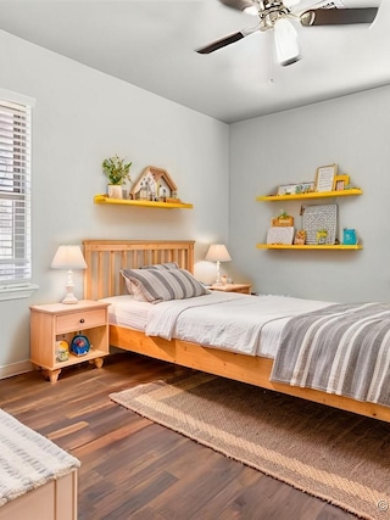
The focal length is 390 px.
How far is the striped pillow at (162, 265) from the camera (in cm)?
396.1
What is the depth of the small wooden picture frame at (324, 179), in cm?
435.2
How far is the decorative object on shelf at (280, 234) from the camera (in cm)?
467.2
